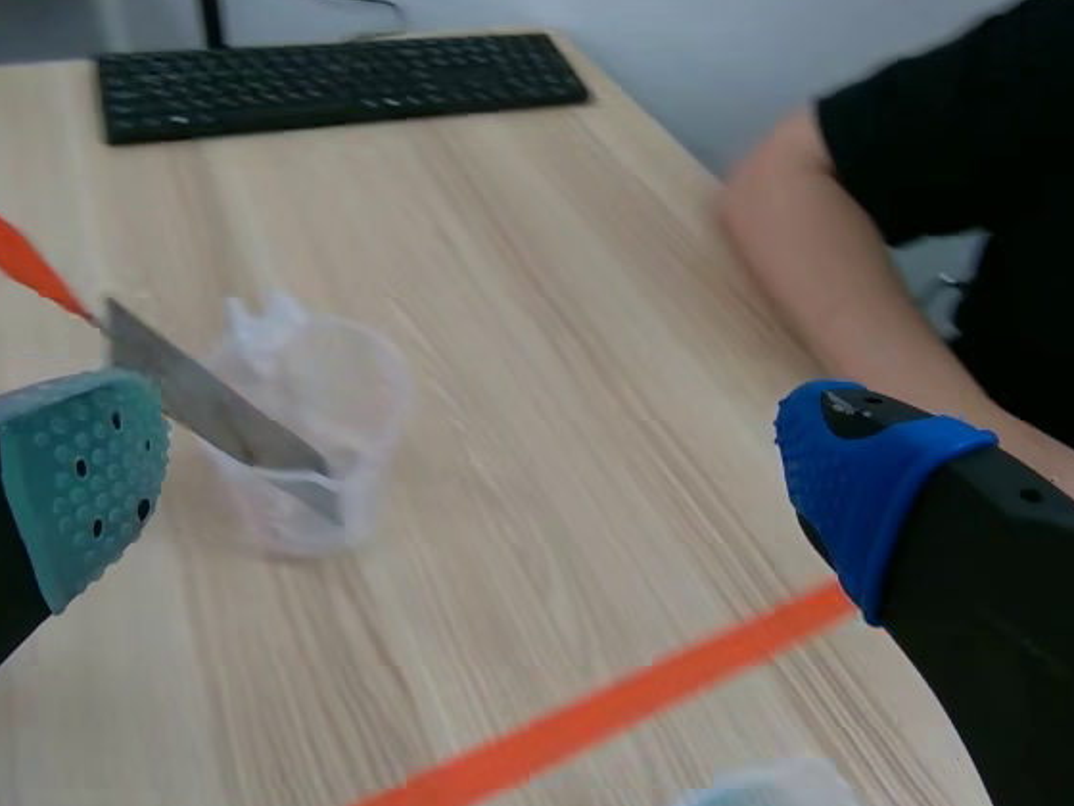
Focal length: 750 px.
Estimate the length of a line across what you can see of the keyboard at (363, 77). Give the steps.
Physical size: about 40.6 cm
Endpoints: (100, 100), (567, 61)
Size in the image = sqrt((567 - 100)^2 + (100 - 61)^2) = 469 px
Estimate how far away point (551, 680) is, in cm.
33.7
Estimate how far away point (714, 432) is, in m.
0.45
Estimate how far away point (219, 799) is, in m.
0.29
